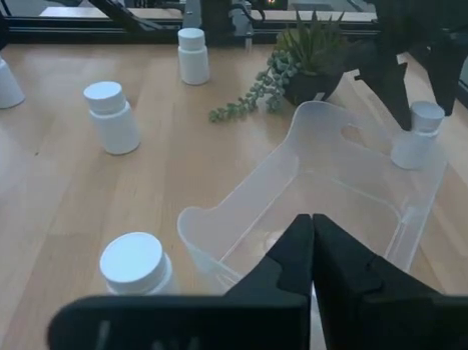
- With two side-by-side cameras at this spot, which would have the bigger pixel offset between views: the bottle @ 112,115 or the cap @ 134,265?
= the cap
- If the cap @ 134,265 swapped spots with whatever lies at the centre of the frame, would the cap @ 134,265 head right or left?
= right
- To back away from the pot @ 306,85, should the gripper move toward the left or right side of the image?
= left
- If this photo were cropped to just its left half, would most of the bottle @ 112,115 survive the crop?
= yes
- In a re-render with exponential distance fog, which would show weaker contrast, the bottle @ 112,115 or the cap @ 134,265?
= the bottle
